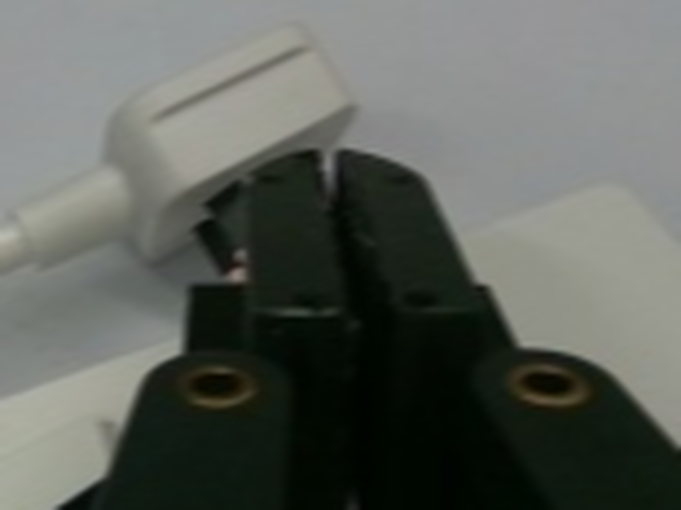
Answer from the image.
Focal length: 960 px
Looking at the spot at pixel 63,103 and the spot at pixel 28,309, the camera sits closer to the spot at pixel 28,309.
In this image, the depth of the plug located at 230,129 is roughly 13.4 cm.
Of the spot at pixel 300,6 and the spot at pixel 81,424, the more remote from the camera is the spot at pixel 300,6.
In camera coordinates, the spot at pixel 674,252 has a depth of 13.1 cm.
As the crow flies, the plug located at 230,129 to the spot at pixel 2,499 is 6.2 cm.
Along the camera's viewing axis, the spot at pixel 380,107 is 18.4 cm out.
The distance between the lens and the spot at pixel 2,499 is 9.1 cm.
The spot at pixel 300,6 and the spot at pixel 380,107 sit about 3.6 cm from each other.
